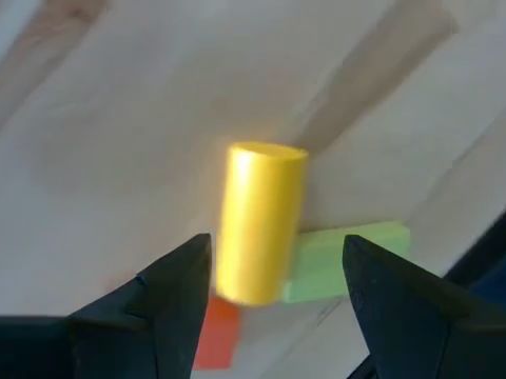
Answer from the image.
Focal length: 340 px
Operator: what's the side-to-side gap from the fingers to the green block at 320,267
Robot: right 0.022 m
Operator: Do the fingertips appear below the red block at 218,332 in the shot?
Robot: no
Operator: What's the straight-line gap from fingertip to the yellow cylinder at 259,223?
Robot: 0.021 m
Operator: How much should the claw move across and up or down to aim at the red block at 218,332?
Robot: left 0.026 m, then down 0.058 m
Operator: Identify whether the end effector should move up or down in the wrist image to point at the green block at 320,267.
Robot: down
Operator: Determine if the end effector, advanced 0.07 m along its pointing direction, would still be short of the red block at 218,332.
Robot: no
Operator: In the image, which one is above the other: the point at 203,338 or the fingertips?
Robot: the fingertips
